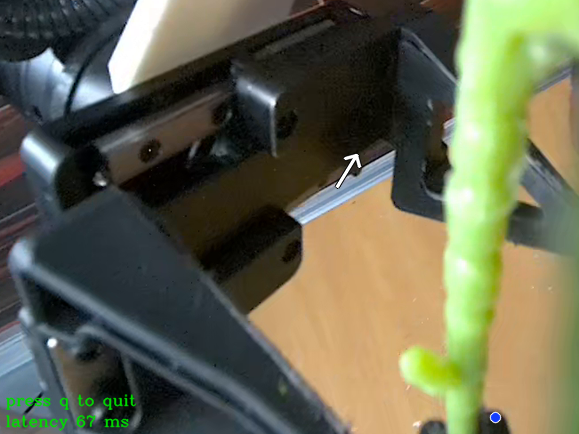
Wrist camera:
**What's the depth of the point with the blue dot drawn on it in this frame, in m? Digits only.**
0.091

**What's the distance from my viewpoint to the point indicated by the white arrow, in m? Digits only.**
0.178

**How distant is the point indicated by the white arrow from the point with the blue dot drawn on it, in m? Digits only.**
0.099

